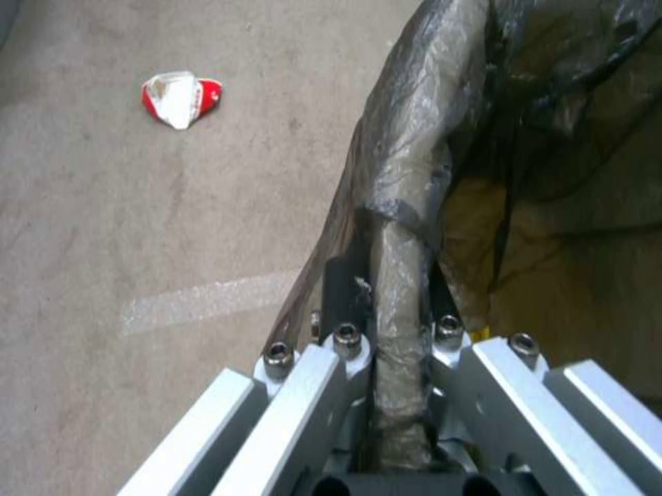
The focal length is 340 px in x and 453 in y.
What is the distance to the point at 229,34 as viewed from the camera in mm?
862

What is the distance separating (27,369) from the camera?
43.6 cm

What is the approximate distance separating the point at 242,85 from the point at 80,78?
0.357 metres

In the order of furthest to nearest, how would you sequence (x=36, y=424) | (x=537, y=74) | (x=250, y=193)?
(x=250, y=193) > (x=36, y=424) > (x=537, y=74)

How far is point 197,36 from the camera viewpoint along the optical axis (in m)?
0.849

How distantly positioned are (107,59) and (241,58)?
0.313 m

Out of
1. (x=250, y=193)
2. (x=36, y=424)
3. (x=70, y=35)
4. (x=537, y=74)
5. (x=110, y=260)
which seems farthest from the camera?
(x=70, y=35)

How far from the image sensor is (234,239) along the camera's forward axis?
0.576 m

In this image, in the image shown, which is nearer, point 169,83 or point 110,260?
point 110,260

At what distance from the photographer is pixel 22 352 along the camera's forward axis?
0.445 m

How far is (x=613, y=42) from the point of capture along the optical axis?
140mm

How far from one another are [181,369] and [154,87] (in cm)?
45.3

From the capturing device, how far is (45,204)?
0.568 m

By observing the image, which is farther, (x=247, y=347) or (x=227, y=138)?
(x=227, y=138)

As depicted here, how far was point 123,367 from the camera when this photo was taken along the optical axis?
45.0 cm

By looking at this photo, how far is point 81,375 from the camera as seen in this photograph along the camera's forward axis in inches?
17.30

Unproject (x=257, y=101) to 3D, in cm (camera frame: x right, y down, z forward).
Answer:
(-16.0, -25.3, 75.3)

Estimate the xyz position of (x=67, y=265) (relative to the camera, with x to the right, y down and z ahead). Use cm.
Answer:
(-40.0, 1.5, 51.5)

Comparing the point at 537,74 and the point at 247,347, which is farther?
the point at 247,347

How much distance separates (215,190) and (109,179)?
19.1cm

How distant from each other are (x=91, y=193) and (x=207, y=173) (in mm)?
197

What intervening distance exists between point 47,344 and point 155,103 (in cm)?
39.1

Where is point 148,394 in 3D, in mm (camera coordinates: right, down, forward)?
(-234, 138, 437)
